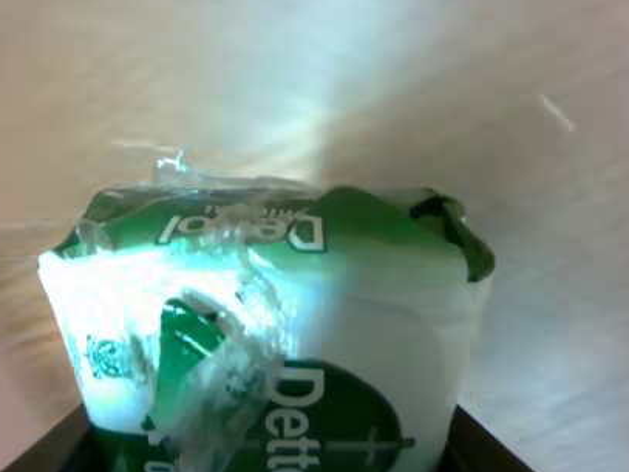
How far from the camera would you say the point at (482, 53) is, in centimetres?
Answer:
It's about 20.4 centimetres away.
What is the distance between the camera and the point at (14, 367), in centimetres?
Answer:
I'd estimate 25.0 centimetres.
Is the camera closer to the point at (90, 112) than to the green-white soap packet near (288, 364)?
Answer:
No.
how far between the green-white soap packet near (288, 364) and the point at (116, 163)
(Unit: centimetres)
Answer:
Estimated: 20.5 centimetres.
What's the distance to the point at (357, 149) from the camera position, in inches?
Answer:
Close to 8.7 inches.
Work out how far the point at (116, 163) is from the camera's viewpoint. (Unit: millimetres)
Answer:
237 millimetres or so.
